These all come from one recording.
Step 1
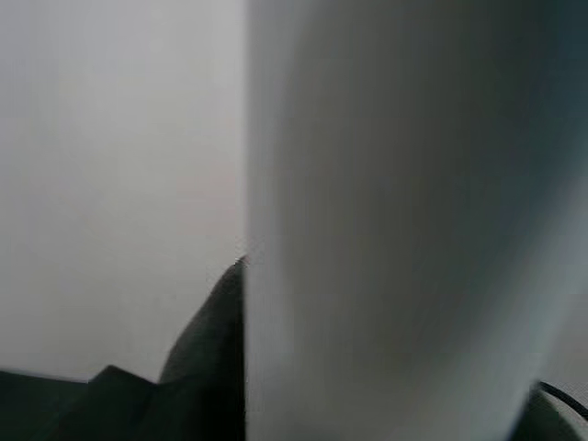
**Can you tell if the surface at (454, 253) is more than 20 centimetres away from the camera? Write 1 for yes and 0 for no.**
0

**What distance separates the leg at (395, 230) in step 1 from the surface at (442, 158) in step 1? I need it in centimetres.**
Approximately 2.4 centimetres.

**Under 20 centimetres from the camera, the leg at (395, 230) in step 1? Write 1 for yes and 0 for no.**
1

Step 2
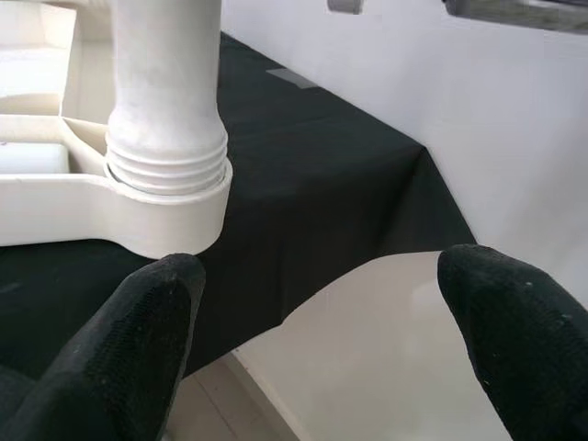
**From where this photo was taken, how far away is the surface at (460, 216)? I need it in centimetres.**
Approximately 36.2 centimetres.

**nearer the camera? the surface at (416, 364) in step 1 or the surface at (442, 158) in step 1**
The surface at (416, 364) in step 1.

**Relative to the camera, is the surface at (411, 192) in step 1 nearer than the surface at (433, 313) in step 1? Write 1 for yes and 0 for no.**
0

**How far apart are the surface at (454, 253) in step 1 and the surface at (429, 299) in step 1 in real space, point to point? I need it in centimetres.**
Approximately 2.2 centimetres.

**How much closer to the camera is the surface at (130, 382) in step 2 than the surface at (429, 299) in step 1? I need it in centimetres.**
2.6 centimetres.

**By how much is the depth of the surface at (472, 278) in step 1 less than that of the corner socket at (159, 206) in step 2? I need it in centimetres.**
9.1 centimetres.

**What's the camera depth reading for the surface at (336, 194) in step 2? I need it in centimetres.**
Approximately 31.4 centimetres.

